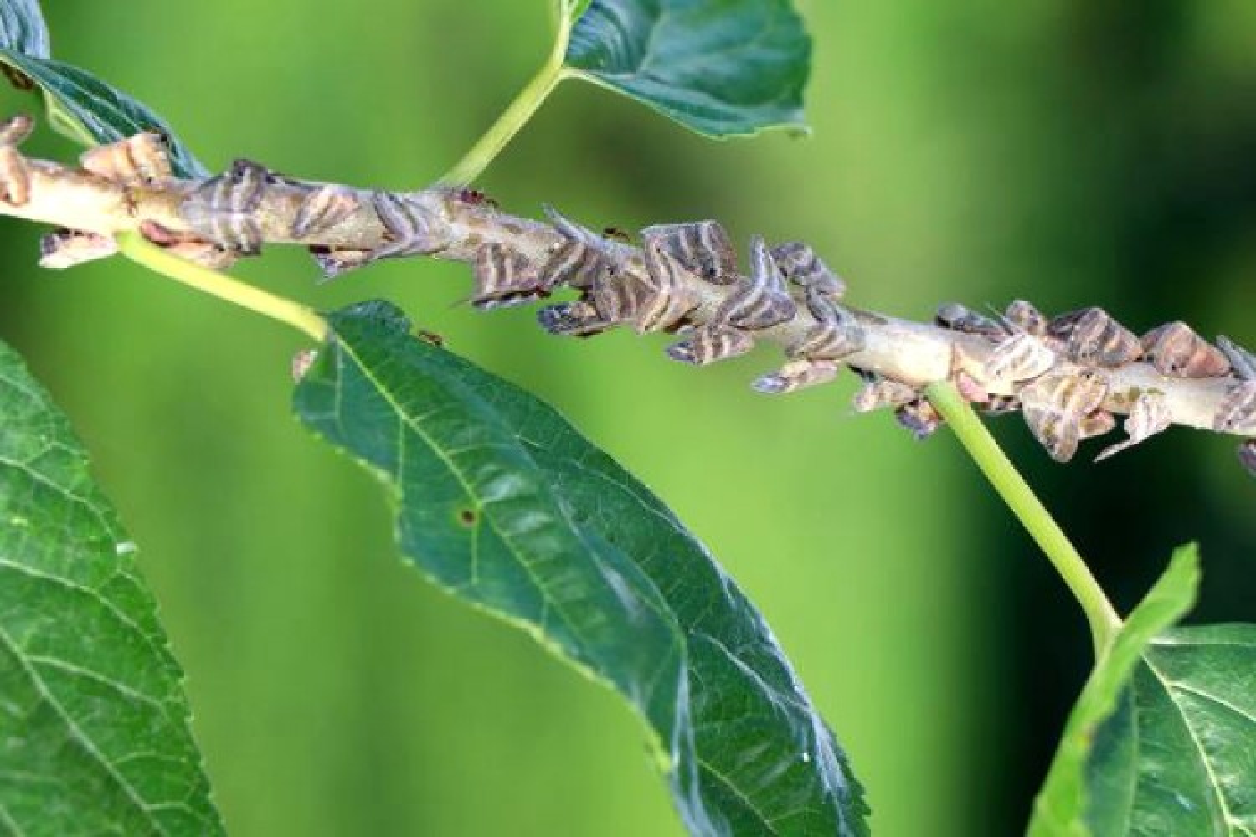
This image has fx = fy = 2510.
The leaf petiole seen at 1029,513: how wide? Answer in a sentence.

A grasp on the leaf petiole seen at 1029,513 requires a jaw opening of about 0.2 cm.

What's the end-to-end length of the leaf petiole seen at 1029,513? Answer in a sentence.

From one end to the other, the leaf petiole seen at 1029,513 is roughly 2.4 cm.

